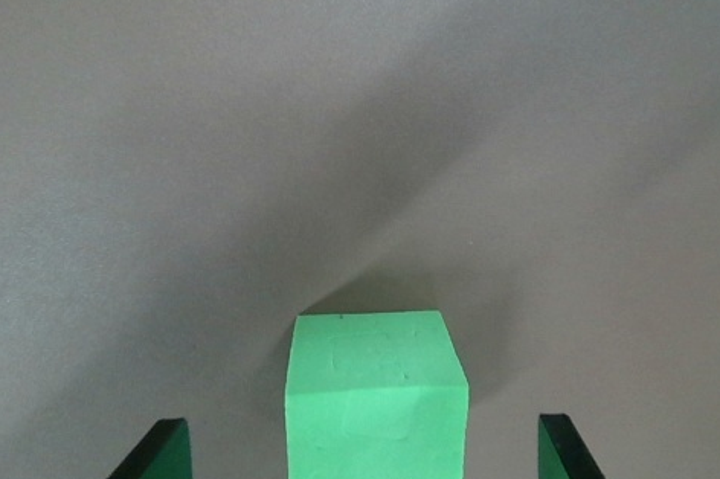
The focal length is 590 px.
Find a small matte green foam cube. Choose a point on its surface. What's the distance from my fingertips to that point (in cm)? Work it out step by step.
Where the fingertips would meet: pixel (364, 426), depth ~ 16.4 cm
Small matte green foam cube: pixel (377, 383), depth ~ 19.7 cm
Forward = object depth - fingertip depth = 19.7 - 16.4 = 3.3 cm
Right of the fingertips ~ 0.2 cm
Down from the fingertips ~ -0.2 cm
Total distance = sqrt(forward**2 + right**2 + down**2) = sqrt(3.3**2 + 0.2**2 + (-0.2)**2) = 3.3 cm
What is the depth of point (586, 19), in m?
0.225
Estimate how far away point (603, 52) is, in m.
0.229
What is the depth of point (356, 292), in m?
0.246
